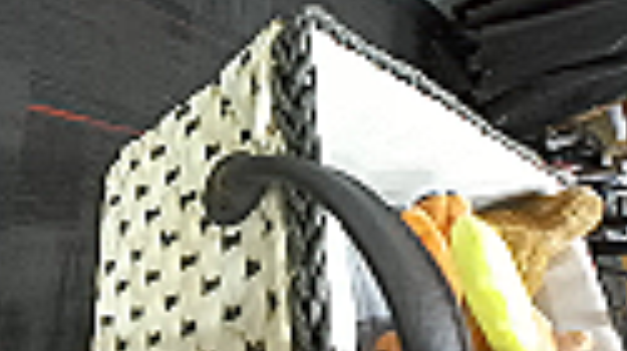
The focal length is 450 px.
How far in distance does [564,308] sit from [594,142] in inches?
54.77

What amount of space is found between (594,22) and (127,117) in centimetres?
140.6

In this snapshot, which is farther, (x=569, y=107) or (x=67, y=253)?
(x=569, y=107)

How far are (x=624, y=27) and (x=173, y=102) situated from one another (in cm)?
133.5

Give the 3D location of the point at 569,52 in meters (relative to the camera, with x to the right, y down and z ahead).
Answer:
(0.818, -0.393, 1.435)

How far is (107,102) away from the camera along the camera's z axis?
3.283 feet

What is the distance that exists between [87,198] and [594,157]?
166.0 centimetres

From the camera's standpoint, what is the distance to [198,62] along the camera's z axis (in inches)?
47.57

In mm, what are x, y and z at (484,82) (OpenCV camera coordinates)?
(603, -327, 1591)

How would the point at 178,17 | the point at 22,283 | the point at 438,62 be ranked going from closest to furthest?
1. the point at 22,283
2. the point at 178,17
3. the point at 438,62

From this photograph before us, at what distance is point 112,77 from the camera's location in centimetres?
102.3

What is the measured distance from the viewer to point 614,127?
2.31 m

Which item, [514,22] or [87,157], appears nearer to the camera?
[87,157]

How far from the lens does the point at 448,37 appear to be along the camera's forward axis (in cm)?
228.5

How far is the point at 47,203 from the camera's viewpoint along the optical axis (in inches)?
34.19

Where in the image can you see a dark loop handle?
(368, 248)

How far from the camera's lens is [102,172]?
3.122 ft

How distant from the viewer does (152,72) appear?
110.0 centimetres
